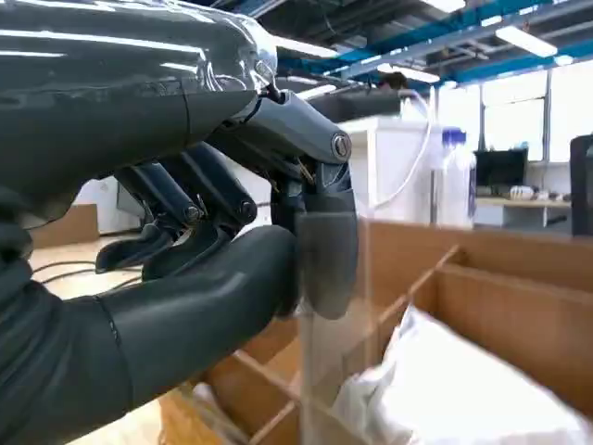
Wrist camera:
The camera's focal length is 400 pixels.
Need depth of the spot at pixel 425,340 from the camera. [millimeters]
The spot at pixel 425,340 sits about 160 millimeters away.

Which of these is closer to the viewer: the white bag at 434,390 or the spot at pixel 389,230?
The nearer one is the white bag at 434,390.

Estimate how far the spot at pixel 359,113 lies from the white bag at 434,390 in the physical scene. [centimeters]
Straight line: 44.6 centimeters.

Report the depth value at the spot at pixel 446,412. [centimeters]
Its depth is about 12.5 centimeters.

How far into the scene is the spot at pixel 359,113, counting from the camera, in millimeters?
The depth is 530 millimeters.

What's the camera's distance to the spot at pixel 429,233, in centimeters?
Depth: 21.8 centimeters.

